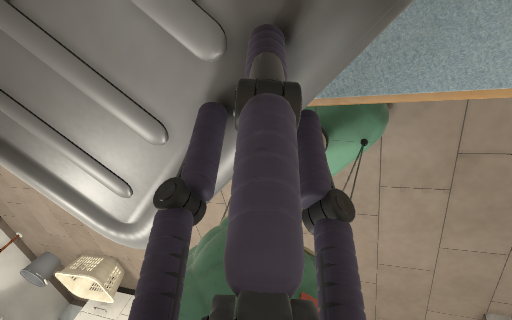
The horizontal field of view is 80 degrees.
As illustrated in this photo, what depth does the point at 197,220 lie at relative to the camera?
11.5 centimetres

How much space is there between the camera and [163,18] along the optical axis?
5.01 inches

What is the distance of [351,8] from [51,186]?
0.238m

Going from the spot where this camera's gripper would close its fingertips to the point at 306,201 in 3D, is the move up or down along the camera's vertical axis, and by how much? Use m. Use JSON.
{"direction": "down", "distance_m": 0.036}

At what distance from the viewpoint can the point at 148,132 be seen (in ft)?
0.551

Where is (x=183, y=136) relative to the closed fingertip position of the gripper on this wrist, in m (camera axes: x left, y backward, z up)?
(0.041, -0.035, -0.008)

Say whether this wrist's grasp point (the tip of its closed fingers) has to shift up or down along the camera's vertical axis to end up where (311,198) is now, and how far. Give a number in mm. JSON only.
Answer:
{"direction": "down", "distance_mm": 35}

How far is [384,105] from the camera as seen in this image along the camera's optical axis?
3.855 ft

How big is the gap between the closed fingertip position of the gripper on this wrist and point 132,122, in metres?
0.079

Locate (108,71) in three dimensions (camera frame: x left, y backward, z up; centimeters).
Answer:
(7.5, -15.6, 4.5)

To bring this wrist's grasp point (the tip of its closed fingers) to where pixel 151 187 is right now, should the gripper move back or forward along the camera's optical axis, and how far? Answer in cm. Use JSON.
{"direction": "forward", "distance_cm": 7.0}

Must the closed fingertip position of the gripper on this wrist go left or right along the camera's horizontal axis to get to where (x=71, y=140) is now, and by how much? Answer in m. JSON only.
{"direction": "left", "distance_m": 0.121}

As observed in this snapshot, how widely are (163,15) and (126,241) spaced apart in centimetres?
18.3

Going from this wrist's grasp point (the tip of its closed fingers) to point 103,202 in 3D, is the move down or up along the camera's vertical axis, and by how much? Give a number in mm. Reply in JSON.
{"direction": "down", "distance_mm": 52}

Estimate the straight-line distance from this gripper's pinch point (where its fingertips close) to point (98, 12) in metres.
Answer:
0.086

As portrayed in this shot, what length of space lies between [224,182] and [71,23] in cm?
10.7

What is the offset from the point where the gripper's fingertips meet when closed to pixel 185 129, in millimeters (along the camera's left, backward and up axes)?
(39, -32, -5)

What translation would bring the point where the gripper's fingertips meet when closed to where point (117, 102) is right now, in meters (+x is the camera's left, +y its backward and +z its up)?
(0.075, -0.033, 0.010)

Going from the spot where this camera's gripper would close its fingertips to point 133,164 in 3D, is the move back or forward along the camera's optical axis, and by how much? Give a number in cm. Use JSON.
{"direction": "forward", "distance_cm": 6.3}

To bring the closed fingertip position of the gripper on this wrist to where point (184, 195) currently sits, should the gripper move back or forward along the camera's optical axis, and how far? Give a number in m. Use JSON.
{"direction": "back", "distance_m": 0.021}
